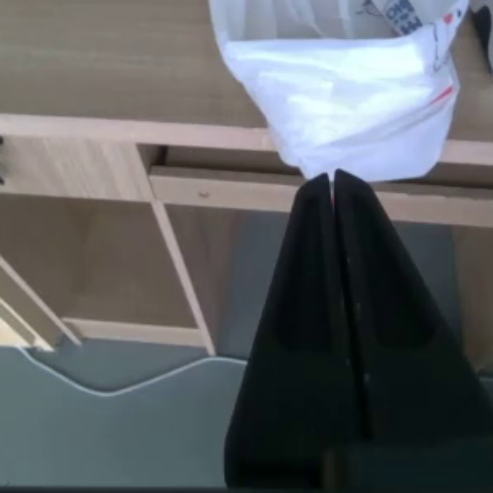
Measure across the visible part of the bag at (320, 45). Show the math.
Actual size ≈ 16.4 cm
Endpoints: (218, 45), (451, 45)
Size in the image = 451 - 218 = 233 px
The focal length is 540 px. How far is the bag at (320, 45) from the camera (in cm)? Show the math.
Depth = focal length * actual size / size in the image = 540 * 16.4 / 233 = 38.0 cm
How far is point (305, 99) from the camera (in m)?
0.37
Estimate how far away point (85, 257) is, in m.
1.00
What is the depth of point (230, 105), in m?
0.45
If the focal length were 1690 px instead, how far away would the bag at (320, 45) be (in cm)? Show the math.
Depth = focal length * actual size / size in the image = 1690 * 16.4 / 233 = 119.0 cm
